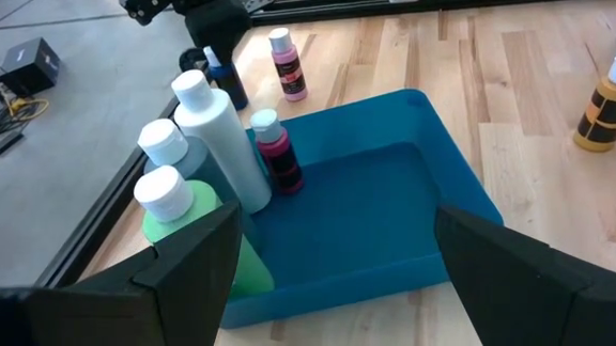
If the image is read out row by row starting from the top, is the small blue bottle located at (225, 75) reached after the green bottle located at (178, 201)?
no
If someone looked at this image through the back of the sheet, on which side of the green bottle located at (178, 201) would they see the pink bottle located at (285, 51), right or left?
left
After applying np.flipud to the image, which would appear higher, the tall white bottle located at (205, 116) or the green bottle located at (178, 201)?
the green bottle
A robot computes the horizontal offset from the green bottle located at (178, 201) to the pink bottle located at (285, 51) in image pixels, with x increasing rightward. Is that offset negative or positive?
positive
Under the rule 'ignore the pink bottle located at (285, 51) unless it is the nearer of it and the tall white bottle located at (205, 116) to the lens', is the pink bottle located at (285, 51) ignored?
yes
If the small blue bottle located at (225, 75) and the tall white bottle located at (205, 116) were towed in a line straight toward the camera, would the tall white bottle located at (205, 116) be in front?
yes
